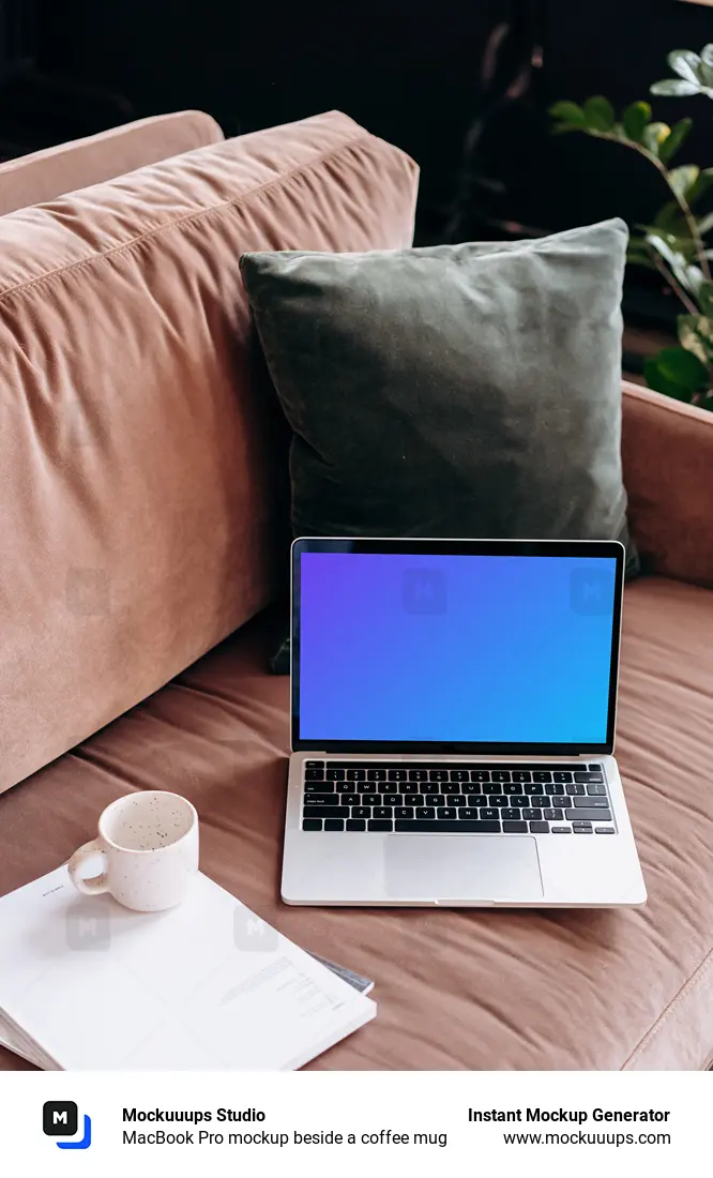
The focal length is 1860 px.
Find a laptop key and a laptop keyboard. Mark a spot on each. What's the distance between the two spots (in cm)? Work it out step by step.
Laptop key: pixel (446, 827), depth ≈ 164.5 cm
Laptop keyboard: pixel (455, 798), depth ≈ 167.0 cm
Difference across the image ≈ 2.5 cm
Depth difference = 167.0 − 164.5 = 2.5 cm
Total distance = √(difference across the image² + depth difference²) = √(2.5² + 2.5²) = 3.5 cm
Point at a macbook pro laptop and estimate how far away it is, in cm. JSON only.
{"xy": [455, 726], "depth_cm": 169.9}
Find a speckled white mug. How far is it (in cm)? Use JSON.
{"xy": [141, 851], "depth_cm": 151.2}
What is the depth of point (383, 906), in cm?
158.7
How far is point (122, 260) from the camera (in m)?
1.699
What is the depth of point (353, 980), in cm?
151.2
